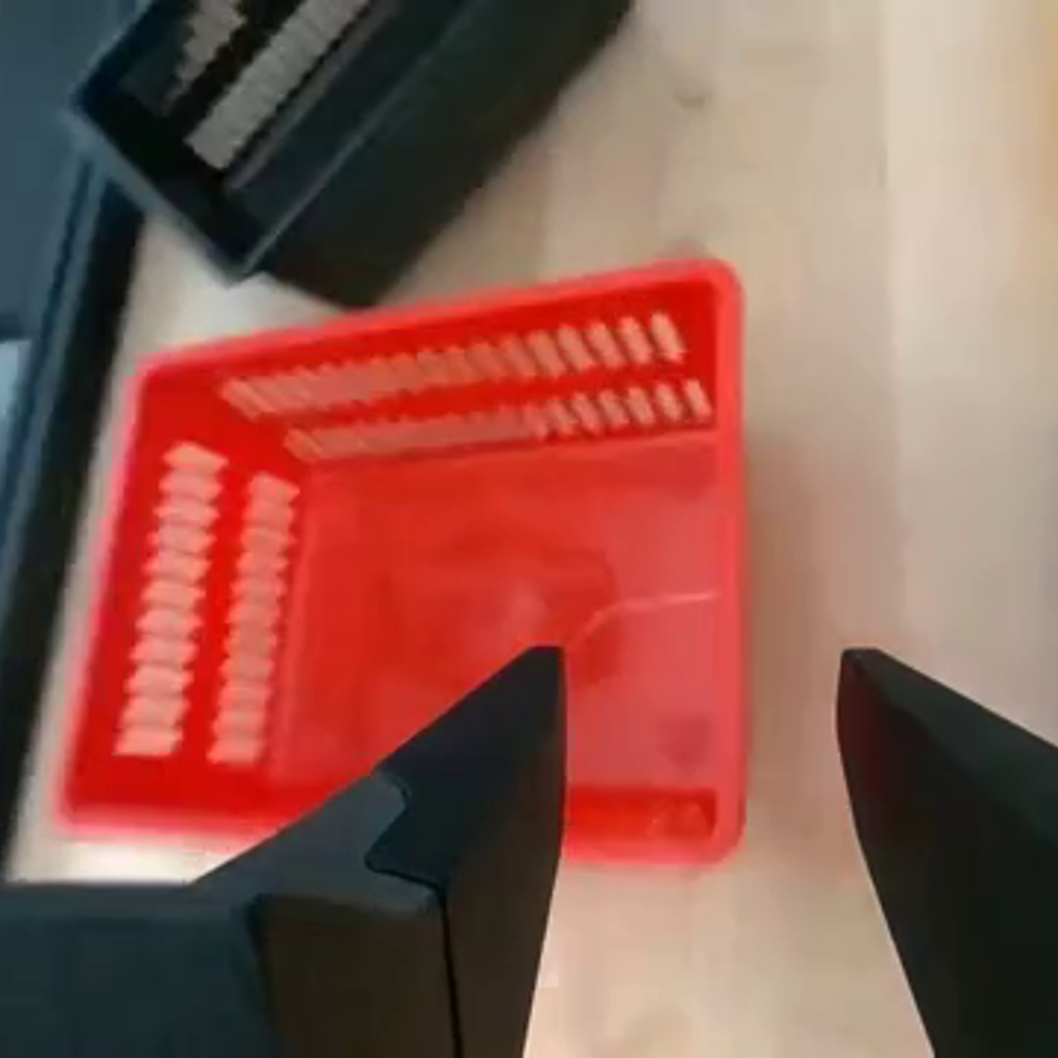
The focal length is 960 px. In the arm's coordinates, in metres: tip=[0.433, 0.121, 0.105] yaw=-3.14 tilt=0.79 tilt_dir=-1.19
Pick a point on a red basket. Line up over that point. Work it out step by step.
Red basket: at (433, 483)
Spot straight below the gripper: (830, 795)
Offset right in the picture ~ -0.096 m
Offset up in the picture ~ 0.083 m
Picture right, in the arm's axes = (cos(yaw), sin(yaw)) = (cos(-3.14), sin(-3.14)) = (-1.000, -0.002)
Picture up, in the arm's axes = (-sin(yaw), cos(yaw)) = (0.002, -1.000)
Move = offset right * picture right + offset up * picture up = -0.096 * (-1.000, -0.002) + 0.083 * (0.002, -1.000) = (0.096, -0.083) m
New position = tip + move = (0.433, 0.121) + (0.096, -0.083) = (0.529, 0.038) m
Length of the move = sqrt(0.096**2 + (-0.083)**2) = 0.127 m
Lined up before moving (within 0.02 m)? 0.127 >= 0.02, so no
